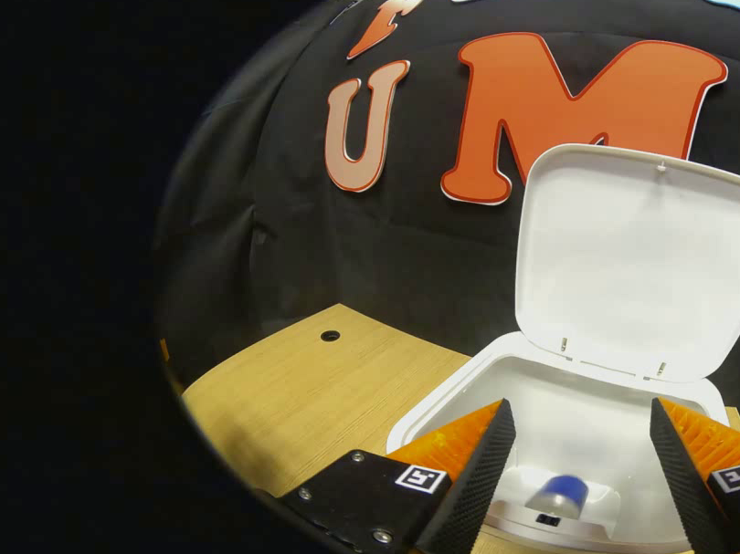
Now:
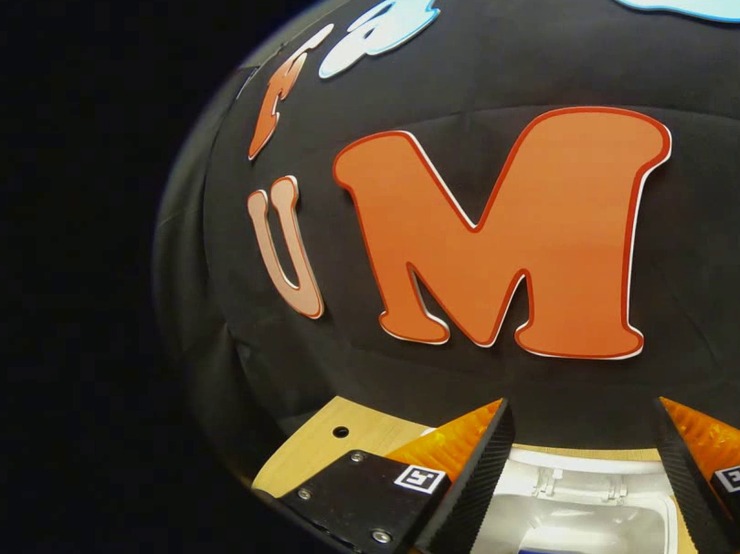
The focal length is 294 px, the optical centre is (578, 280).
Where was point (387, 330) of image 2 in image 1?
[444, 190]
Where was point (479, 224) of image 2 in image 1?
[577, 96]
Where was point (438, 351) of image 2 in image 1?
[486, 217]
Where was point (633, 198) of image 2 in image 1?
[698, 99]
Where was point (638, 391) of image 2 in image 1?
hidden
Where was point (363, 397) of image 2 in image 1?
[369, 295]
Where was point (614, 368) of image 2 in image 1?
hidden
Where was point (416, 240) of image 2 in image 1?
[517, 103]
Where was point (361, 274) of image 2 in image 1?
[444, 134]
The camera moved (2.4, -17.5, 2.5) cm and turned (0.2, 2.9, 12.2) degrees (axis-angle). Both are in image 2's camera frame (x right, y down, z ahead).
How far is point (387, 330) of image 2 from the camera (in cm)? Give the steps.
Match in image 1: (444, 190)
Lens distortion: too large to triangulate
Estimated depth ≈ 33.6 cm
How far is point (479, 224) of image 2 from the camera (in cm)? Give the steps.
Match in image 1: (577, 96)
Lens distortion: too large to triangulate
Estimated depth ≈ 24.6 cm
